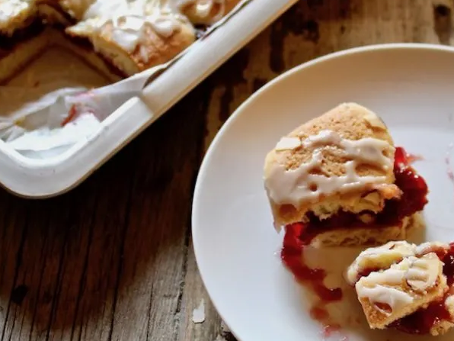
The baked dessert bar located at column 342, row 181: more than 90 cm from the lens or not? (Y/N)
N
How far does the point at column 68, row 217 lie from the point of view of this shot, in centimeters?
approximately 62.4 cm
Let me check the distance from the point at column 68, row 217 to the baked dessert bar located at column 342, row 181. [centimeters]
approximately 16.6 cm
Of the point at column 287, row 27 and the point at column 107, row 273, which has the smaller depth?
the point at column 107, row 273
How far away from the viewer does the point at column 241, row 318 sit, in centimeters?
approximately 54.5 cm
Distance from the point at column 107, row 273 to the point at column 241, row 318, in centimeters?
approximately 9.5 cm
